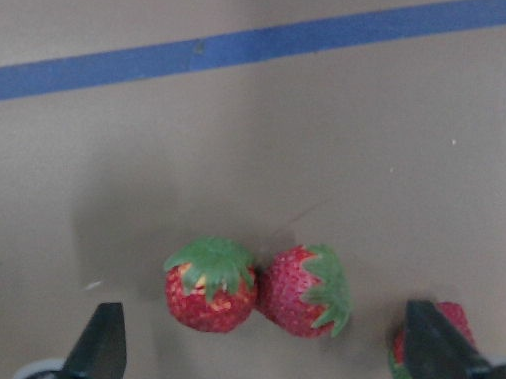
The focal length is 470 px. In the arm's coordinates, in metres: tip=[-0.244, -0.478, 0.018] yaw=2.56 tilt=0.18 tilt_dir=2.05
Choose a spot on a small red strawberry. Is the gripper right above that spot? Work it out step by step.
Small red strawberry: pixel (305, 298)
Going straight down, the gripper lands at: (263, 314)
Gap right in the image ≈ 0.013 m
Gap up in the image ≈ 0.010 m
Image right, in the arm's axes = (cos(yaw), sin(yaw)) = (cos(2.56), sin(2.56)) = (-0.836, 0.549)
Image up, in the arm's axes = (-sin(yaw), cos(yaw)) = (-0.549, -0.836)
Move = gap right × image right + gap up × image up = 0.013 × (-0.836, 0.549) + 0.010 × (-0.549, -0.836) = (-0.016, -0.001) m
Target = tip + move = (-0.244, -0.478) + (-0.016, -0.001) = (-0.260, -0.479) m
Length of the move = √((-0.016)² + (-0.001)²) = 0.016 m
Lined up (within 0.02 m)? 0.016 < 0.02, so yes
